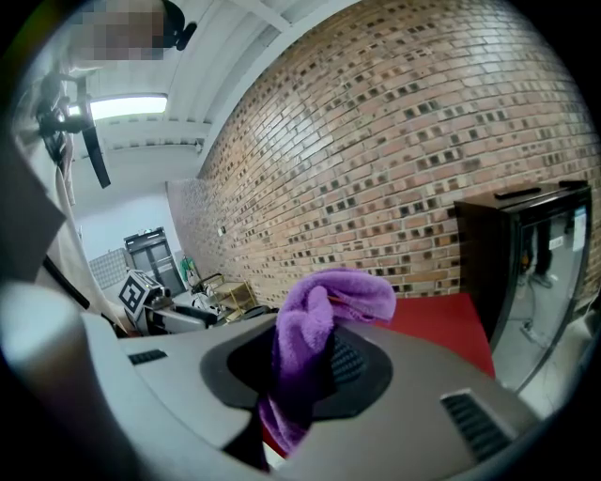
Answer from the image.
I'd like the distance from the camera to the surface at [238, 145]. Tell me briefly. The z-distance from the camera to the surface at [238, 145] is 114.3 centimetres.
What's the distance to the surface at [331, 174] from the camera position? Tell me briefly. Relative to the camera, the surface at [331, 174] sits at a depth of 74.8 centimetres.
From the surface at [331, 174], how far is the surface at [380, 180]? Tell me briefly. Straight-line distance, the surface at [331, 174] to the surface at [380, 180]: 27.2 centimetres.
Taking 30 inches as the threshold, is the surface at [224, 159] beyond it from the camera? Yes.
